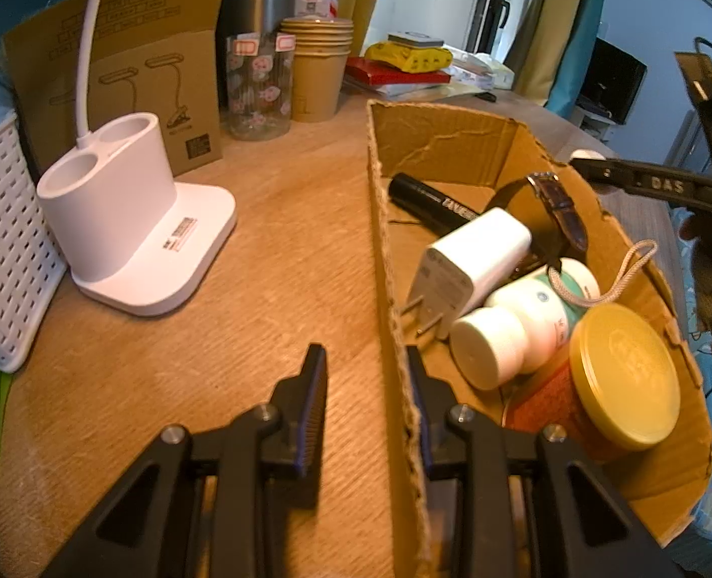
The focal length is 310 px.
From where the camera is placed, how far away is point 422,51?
1.138 feet

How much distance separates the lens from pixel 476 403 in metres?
0.13

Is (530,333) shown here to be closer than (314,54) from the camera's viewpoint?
Yes

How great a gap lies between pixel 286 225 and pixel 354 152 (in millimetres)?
117

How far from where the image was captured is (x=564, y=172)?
150 mm

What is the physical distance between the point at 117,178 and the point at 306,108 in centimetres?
22.4

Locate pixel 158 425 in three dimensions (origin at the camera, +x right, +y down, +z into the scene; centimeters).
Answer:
(-8.6, 6.0, 10.5)

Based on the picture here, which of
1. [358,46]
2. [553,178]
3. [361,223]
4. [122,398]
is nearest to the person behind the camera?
[122,398]

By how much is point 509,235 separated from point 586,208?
0.06m

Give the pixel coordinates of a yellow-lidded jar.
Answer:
[623,375]

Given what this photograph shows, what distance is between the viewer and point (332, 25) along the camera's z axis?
0.683 feet

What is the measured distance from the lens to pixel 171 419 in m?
0.11

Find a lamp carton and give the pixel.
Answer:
[126, 69]

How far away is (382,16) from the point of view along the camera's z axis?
1712 millimetres

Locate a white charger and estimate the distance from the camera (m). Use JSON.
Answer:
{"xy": [472, 259], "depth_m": 0.116}

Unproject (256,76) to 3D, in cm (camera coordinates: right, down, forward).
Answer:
(-8.5, -17.9, 20.7)

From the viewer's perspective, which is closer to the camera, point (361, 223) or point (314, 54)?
point (361, 223)

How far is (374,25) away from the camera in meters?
1.76

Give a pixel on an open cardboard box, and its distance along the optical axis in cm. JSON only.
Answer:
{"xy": [442, 149], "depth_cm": 21.1}

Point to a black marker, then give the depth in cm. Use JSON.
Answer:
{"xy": [432, 201], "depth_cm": 18.2}

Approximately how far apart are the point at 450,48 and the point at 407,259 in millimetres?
554

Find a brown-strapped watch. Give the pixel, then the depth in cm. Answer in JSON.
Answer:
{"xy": [563, 209], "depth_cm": 12.9}

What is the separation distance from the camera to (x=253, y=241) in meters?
0.18
